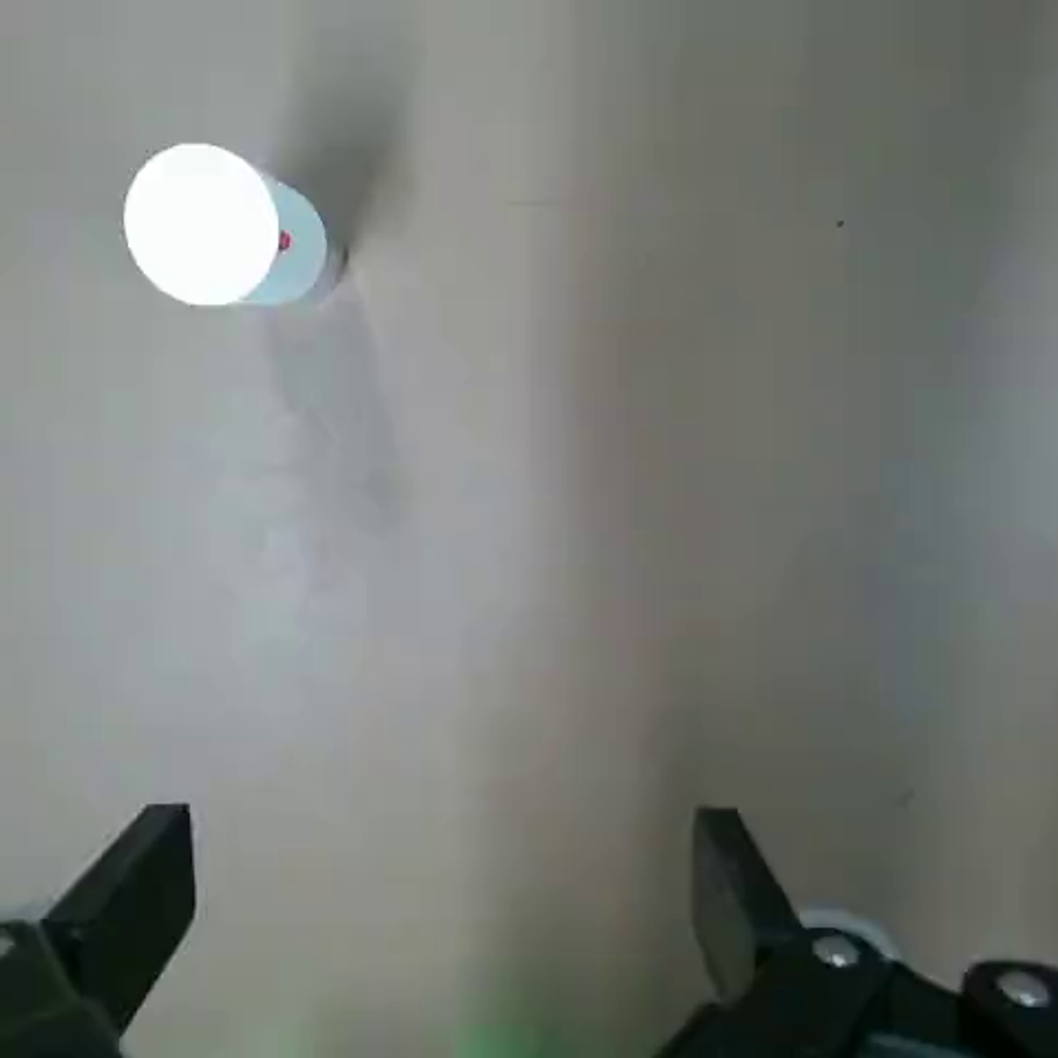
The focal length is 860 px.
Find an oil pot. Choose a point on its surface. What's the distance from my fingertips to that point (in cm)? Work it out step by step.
Where the fingertips would meet: pixel (449, 820), depth: about 15.6 cm
Oil pot: pixel (206, 221), depth: about 32.6 cm
Ahead = object depth - fingertip depth = 32.6 - 15.6 = 17.0 cm
Right of the fingertips: about -10.2 cm
Down from the fingertips: about -17.3 cm
Distance = sqrt(ahead^2 + right^2 + down^2) = sqrt(17.0^2 + (-10.2)^2 + (-17.3)^2) = 26.3 cm
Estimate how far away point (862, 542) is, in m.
0.555
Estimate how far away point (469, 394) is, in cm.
52.3
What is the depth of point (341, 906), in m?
0.618
